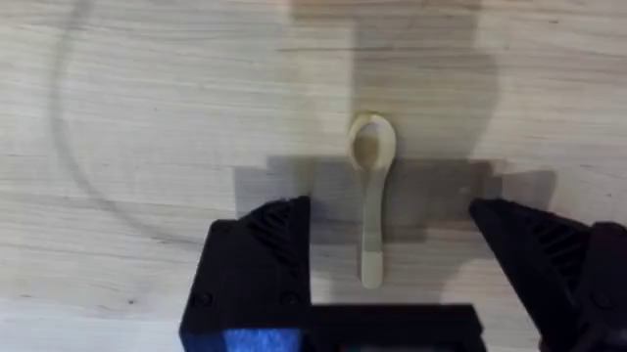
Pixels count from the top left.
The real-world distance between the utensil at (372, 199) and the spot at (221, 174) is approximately 8.7 cm.
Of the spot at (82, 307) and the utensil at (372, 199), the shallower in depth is the utensil at (372, 199).
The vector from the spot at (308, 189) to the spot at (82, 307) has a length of 17.4 cm.
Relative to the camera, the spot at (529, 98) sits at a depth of 18.3 cm.
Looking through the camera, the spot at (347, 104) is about 18.4 cm away.
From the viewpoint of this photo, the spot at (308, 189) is 20.3 cm away.
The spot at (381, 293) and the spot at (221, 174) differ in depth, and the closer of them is the spot at (221, 174).
